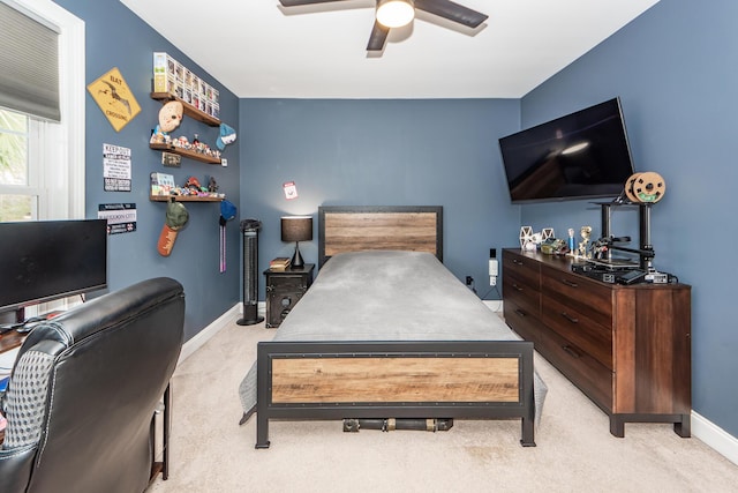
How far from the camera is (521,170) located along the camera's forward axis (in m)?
3.65

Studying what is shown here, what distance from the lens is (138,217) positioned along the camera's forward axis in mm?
2602

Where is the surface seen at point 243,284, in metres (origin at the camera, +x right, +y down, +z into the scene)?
(-1.40, 0.43, 4.10)

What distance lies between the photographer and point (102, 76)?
2.23 metres

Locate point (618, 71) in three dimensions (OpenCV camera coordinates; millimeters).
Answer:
(1873, -1315, 2748)

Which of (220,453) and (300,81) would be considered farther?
(300,81)

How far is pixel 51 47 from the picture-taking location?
6.36 feet

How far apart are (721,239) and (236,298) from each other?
4.34 meters

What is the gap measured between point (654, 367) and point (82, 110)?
355 cm

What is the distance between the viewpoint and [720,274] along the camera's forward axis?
6.48 ft

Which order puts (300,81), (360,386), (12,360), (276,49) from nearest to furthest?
(12,360), (360,386), (276,49), (300,81)

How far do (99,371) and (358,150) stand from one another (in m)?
3.95

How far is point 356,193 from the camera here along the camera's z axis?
4422mm

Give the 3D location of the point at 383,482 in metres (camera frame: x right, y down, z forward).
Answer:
(0.07, 1.11, 1.73)

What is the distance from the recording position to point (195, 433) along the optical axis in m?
2.12

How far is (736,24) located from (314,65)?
2.89m

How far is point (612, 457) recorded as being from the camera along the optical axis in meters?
1.90

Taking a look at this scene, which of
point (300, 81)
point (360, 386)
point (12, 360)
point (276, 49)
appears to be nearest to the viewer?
point (12, 360)

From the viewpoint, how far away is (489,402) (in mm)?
1927

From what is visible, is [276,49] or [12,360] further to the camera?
[276,49]

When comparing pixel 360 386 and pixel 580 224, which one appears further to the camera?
pixel 580 224

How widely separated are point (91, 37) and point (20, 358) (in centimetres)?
230

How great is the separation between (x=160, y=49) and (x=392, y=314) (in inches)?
106
